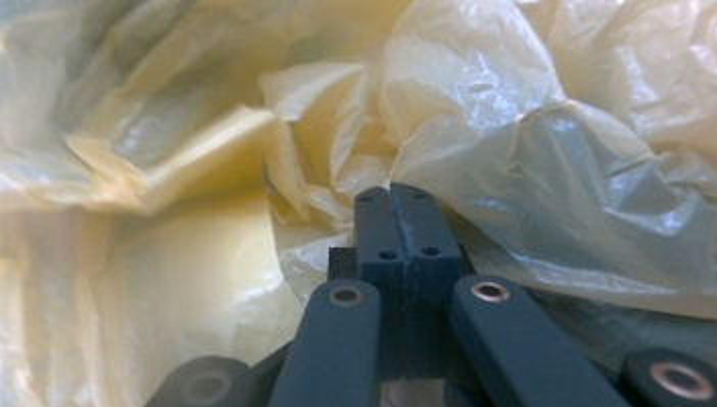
From the look of it, point (425, 181) is 112 millimetres from the camera.
Between point (528, 205) and point (444, 348), the one that comes first in depth is point (444, 348).
Measured from the camera, point (129, 68) is 133 millimetres away.
